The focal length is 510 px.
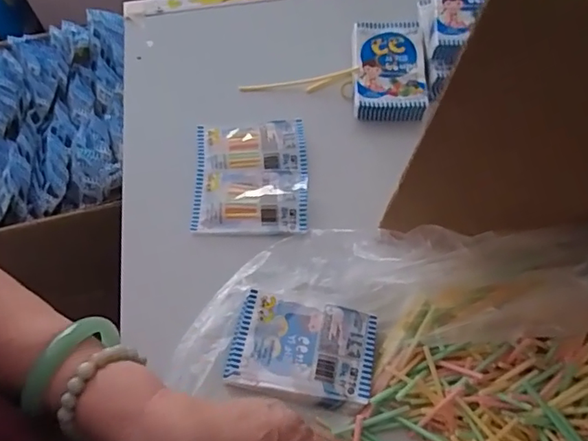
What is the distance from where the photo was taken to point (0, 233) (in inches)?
21.81

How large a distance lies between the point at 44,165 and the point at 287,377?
1.325ft

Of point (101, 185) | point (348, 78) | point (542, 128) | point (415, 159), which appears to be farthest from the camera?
point (101, 185)

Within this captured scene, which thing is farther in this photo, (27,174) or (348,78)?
(27,174)

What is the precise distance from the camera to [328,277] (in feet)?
1.402

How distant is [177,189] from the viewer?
554 mm

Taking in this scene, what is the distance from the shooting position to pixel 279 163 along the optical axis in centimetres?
48.5

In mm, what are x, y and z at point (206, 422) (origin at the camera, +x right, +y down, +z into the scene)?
(-50, 114, 289)

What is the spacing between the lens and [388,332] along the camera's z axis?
15.95 inches

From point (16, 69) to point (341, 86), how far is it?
43.3 centimetres

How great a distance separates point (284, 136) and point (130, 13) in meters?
0.257

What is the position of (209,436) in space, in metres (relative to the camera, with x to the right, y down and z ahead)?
(-0.047, 0.120, 0.283)

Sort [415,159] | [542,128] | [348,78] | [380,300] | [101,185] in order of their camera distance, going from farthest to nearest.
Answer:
[101,185]
[348,78]
[380,300]
[415,159]
[542,128]

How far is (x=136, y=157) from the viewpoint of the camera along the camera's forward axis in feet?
1.804

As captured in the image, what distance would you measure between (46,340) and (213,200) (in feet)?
0.656

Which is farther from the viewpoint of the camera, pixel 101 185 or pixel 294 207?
pixel 101 185

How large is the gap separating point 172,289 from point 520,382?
0.355 metres

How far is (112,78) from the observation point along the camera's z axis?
2.073ft

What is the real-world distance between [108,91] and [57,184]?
13.2 cm

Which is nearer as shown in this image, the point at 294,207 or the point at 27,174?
the point at 294,207

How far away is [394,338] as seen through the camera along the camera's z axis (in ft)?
1.307

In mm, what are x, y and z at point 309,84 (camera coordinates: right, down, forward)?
(16, -140, 530)

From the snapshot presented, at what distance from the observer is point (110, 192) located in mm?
588
